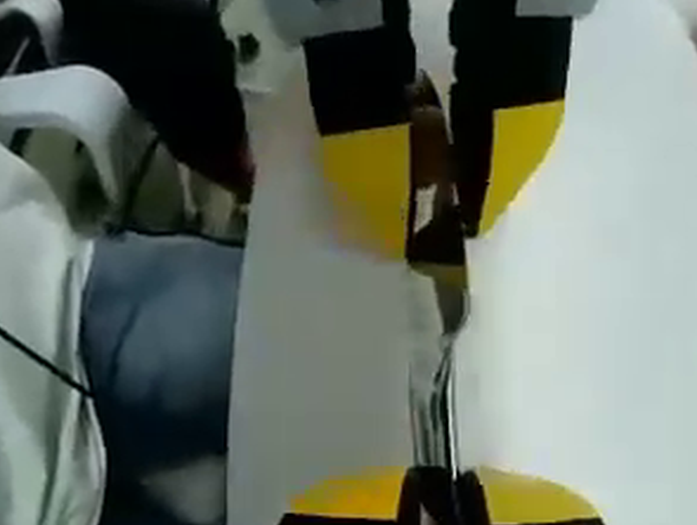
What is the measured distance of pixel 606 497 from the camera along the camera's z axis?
0.111 metres

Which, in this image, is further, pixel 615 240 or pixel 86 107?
pixel 86 107

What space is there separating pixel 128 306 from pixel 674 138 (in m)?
0.369

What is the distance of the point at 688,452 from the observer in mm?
111

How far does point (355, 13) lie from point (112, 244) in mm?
379

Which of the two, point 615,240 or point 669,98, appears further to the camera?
point 669,98

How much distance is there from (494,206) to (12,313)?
0.290 metres

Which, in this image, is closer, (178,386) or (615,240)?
(615,240)

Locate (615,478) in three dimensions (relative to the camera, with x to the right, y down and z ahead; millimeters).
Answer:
(70, 59, 112)

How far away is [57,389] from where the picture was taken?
29.2cm

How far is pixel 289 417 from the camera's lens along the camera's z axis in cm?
13.2

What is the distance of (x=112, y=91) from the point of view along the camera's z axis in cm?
40.2

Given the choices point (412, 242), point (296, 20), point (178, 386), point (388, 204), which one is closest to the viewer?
point (296, 20)

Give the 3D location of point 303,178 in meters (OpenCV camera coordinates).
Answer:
(-0.015, -0.027, 0.164)

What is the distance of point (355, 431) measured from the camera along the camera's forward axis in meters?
0.128

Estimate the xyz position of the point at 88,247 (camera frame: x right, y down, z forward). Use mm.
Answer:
(-226, -12, 391)

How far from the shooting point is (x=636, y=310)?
13.1cm

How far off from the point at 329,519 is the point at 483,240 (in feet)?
0.311

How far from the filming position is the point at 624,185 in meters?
0.149

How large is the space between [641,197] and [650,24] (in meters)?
0.103

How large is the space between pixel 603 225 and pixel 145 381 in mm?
328

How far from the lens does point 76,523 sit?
0.286 meters

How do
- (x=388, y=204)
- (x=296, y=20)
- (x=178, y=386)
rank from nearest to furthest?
1. (x=296, y=20)
2. (x=388, y=204)
3. (x=178, y=386)
